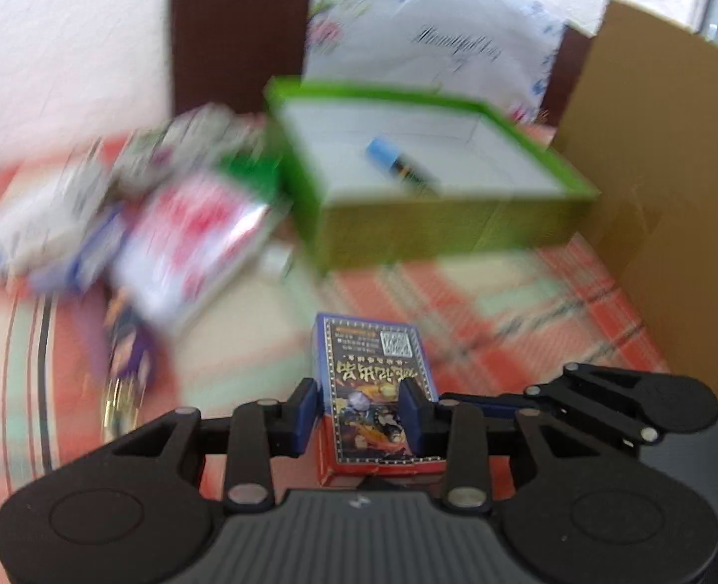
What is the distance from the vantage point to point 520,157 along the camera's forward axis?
371 mm

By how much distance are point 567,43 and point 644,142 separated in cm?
43.1

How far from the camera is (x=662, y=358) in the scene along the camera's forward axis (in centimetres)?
24.9

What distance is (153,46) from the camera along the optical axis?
310 millimetres

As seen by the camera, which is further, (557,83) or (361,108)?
(557,83)

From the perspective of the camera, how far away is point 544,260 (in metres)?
0.304

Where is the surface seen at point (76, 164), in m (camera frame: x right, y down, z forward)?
(-0.298, -0.137, 0.290)

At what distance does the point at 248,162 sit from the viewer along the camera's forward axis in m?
0.275

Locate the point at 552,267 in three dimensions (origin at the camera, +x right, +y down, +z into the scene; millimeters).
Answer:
(172, -22, 299)

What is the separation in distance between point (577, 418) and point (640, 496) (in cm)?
6.8

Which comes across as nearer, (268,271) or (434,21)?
(268,271)

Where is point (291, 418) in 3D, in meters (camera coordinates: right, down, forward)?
(-0.019, 0.035, 0.098)

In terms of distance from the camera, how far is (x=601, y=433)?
100 mm

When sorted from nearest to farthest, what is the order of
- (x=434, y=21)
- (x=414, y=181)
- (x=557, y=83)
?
1. (x=414, y=181)
2. (x=434, y=21)
3. (x=557, y=83)

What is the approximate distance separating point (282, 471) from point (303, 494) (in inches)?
4.11

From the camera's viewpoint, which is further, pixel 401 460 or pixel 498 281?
pixel 498 281

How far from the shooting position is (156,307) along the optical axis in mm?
177

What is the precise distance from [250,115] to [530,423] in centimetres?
45.4

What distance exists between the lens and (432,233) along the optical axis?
0.248m

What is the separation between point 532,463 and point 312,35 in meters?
0.466

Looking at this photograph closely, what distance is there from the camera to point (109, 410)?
15.1cm

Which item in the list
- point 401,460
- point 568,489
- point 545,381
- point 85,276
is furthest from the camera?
point 545,381

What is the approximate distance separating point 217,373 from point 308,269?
93mm
